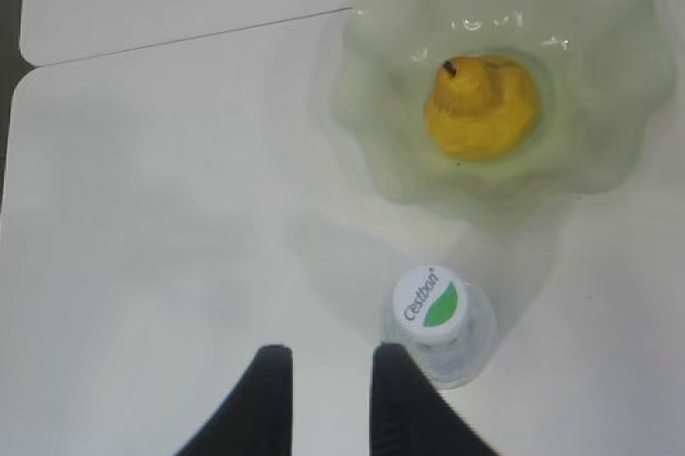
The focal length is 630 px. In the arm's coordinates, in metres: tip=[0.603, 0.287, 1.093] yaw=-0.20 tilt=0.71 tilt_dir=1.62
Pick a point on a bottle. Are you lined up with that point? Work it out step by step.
Bottle: pixel (438, 315)
Where the gripper would land if it went straight down: (422, 422)
Offset right in the picture: about 0.018 m
Offset up in the picture: about 0.039 m
Picture right, in the arm's axes = (cos(yaw), sin(yaw)) = (cos(-0.20), sin(-0.20)) = (0.980, -0.199)
Picture up, in the arm's axes = (-sin(yaw), cos(yaw)) = (0.199, 0.980)
Move = offset right * picture right + offset up * picture up = 0.018 * (0.980, -0.199) + 0.039 * (0.199, 0.980) = (0.025, 0.035) m
New position = tip + move = (0.603, 0.287) + (0.025, 0.035) = (0.628, 0.322) m
Distance to move = sqrt(0.025^2 + 0.035^2) = 0.043 m
Lined up (within 0.02 m)? 0.043 >= 0.02, so no
